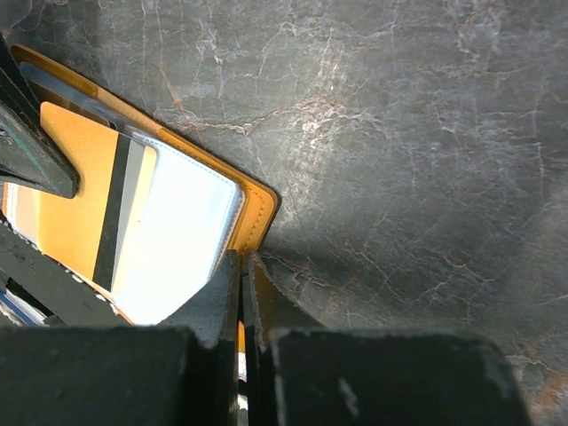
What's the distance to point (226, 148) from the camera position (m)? Estimated at 0.146 m.
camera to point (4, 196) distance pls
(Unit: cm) I'd estimate 20.8 cm.
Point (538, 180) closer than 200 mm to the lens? yes
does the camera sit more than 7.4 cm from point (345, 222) yes
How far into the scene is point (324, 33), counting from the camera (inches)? Maybe 4.8 in.
